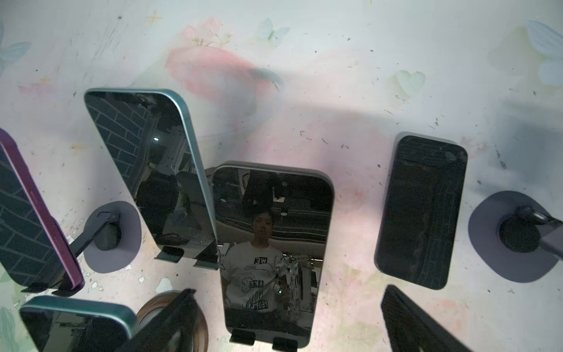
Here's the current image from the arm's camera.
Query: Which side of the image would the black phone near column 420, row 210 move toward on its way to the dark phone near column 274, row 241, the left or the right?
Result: left
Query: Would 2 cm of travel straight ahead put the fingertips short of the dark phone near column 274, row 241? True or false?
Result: true
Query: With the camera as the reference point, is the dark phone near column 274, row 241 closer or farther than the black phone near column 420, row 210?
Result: closer
